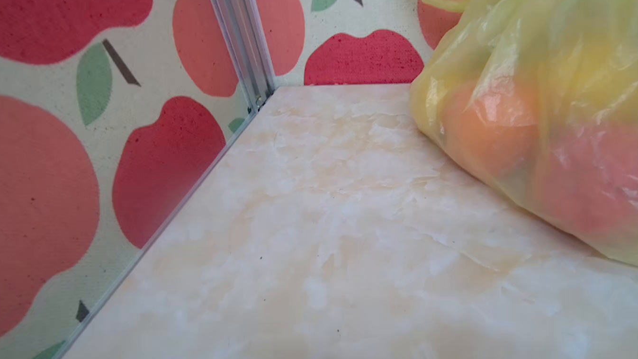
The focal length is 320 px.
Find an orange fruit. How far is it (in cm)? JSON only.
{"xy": [489, 122], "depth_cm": 21.6}
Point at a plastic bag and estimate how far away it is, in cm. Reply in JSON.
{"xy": [609, 87], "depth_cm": 16.5}
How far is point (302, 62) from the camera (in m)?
0.470
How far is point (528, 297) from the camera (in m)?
0.191
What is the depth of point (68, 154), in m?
0.266
